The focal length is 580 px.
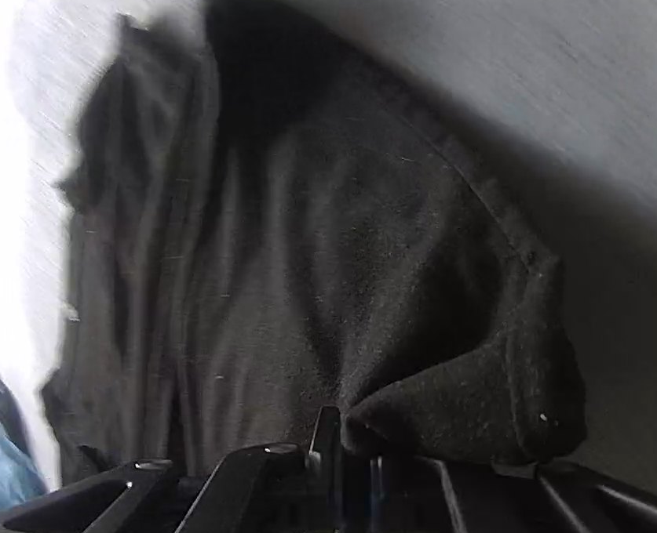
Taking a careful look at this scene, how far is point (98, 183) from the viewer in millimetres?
272

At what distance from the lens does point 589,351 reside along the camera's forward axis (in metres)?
0.128

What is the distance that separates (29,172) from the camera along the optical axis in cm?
43.3

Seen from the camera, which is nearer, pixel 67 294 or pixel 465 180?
pixel 465 180

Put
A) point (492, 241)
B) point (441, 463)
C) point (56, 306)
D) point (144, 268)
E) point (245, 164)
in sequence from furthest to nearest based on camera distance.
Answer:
point (56, 306) > point (144, 268) > point (245, 164) > point (492, 241) > point (441, 463)

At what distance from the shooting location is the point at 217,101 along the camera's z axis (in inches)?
7.85

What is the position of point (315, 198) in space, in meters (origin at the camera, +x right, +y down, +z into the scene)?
(-0.003, -0.019, 0.163)

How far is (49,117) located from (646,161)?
0.392 meters

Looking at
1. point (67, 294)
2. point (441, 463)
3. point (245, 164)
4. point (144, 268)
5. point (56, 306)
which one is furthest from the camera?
point (56, 306)

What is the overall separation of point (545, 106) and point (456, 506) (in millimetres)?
95

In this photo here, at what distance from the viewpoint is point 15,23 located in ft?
1.482

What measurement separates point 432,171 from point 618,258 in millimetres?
48

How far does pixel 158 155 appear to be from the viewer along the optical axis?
242 millimetres

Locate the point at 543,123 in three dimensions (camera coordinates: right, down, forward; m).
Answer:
(0.050, -0.034, 0.131)

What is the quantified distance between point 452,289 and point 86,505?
0.275ft

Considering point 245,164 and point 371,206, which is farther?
point 245,164

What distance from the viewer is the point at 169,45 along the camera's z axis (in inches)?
9.54

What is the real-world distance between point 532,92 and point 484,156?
0.067 ft

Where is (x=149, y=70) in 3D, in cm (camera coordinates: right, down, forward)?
(-7.7, -8.5, 23.8)

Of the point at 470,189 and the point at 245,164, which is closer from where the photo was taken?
the point at 470,189

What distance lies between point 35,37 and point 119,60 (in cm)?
22.0

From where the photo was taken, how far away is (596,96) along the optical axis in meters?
0.120

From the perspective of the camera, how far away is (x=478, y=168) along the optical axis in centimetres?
13.3
